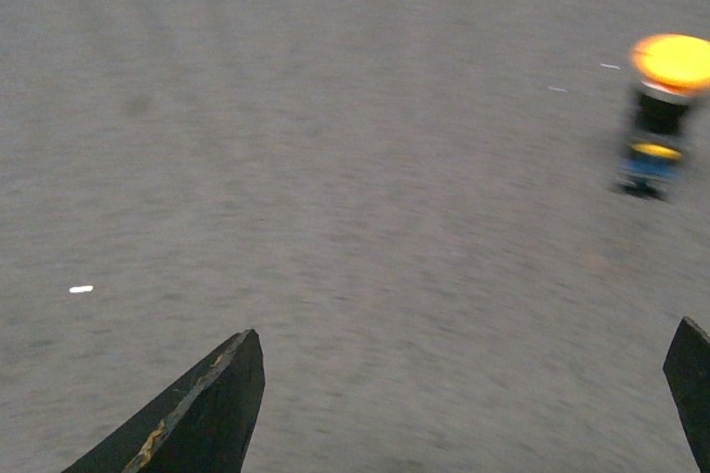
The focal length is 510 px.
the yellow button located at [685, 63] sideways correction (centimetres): 13 right
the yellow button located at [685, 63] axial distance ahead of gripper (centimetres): 18
